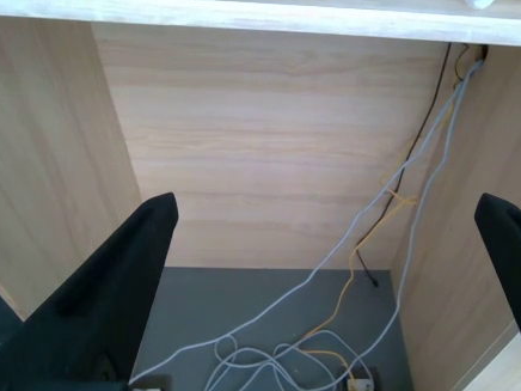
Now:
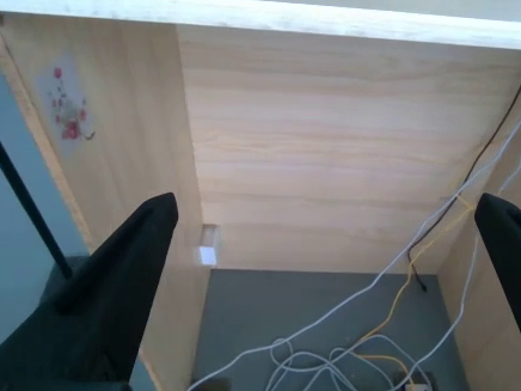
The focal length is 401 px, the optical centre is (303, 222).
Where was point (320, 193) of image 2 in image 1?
[259, 189]
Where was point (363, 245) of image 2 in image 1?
[310, 241]
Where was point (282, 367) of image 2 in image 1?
[225, 363]
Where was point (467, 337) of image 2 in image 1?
[410, 332]
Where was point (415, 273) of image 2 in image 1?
[364, 268]
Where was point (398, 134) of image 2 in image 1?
[326, 129]
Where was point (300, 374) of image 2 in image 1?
[242, 370]
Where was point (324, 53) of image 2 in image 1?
[239, 49]
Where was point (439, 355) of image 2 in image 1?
[381, 350]
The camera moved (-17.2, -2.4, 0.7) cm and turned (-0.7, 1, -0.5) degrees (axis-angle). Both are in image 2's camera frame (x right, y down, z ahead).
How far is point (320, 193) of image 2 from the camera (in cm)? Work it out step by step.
Same point in image 1: (259, 189)
Lens distortion: small
Corrected for the turn = (259, 189) rotated by (0.7, -1, 0.5) degrees = (252, 184)
Shift in x = 252 - 320 = -68 px
Pixels from centre = 252 - 303 = -51 px
Depth = (focal length · move right - pixels from centre · move ahead) / shift = (401 · (-17.2) - (-51) · 0.7) / (-68) = (-6897.2 - (-35.7)) / (-68) = -6861.5 / (-68) = 100.9 cm
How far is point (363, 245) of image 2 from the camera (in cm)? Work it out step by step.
Same point in image 1: (310, 241)
Lens distortion: small
Corrected for the turn = (310, 241) rotated by (0.7, -1, 0.5) degrees = (303, 236)
Shift in x = 303 - 363 = -60 px
Pixels from centre = 303 - 303 = 0 px
Depth = (focal length · move right - pixels from centre · move ahead) / shift = (401 · (-17.2) - 0 · 0.7) / (-60) = (-6897.2 - 0) / (-60) = -6897.2 / (-60) = 115.0 cm
